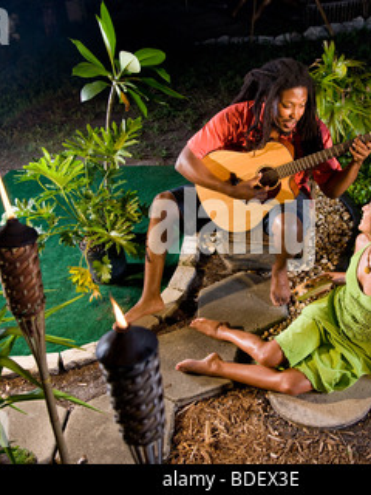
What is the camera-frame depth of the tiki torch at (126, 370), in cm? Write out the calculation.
Edges: (117, 301), (134, 461)
Real size parallel to the image plane ≈ 36.6 cm
Size in the image = √((134 − 117)² + (461 − 301)²) = 161 px
Focal length ≈ 560 px
Depth = focal length × real size / size in the image = 560 × 36.6 / 161 = 127.3 cm
